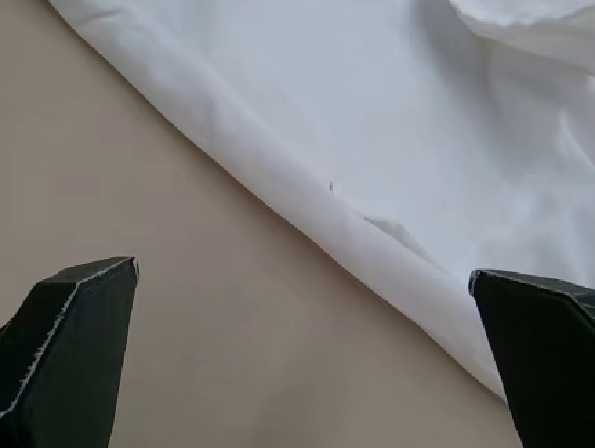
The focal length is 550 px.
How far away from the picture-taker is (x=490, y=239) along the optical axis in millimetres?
267

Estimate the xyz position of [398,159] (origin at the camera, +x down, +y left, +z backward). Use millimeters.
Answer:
(-29, -45, -250)

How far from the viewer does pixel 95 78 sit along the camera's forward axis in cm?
19.3

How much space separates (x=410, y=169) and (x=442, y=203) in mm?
23

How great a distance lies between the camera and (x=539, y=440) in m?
0.081

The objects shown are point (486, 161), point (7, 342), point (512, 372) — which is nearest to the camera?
point (7, 342)

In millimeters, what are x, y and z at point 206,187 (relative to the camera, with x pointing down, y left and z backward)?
(-14, 34, -204)

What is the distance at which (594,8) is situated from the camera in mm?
248

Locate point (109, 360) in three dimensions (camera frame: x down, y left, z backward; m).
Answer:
(0.021, 0.030, -0.084)

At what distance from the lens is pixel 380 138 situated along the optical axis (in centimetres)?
24.7

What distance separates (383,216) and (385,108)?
0.174 feet

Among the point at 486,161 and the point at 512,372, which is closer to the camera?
the point at 512,372

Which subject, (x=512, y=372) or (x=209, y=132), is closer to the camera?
(x=512, y=372)

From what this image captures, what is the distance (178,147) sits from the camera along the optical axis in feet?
0.668

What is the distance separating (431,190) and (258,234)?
0.092 m

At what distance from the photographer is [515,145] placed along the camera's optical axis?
29.0cm

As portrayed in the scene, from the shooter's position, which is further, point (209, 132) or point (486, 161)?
point (486, 161)

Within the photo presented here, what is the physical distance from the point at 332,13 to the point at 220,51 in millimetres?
62

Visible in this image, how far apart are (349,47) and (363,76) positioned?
0.57 inches

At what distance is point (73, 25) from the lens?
7.57 inches

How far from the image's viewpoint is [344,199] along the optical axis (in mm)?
223

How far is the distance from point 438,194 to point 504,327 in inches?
6.85

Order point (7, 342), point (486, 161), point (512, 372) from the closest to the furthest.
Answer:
point (7, 342)
point (512, 372)
point (486, 161)
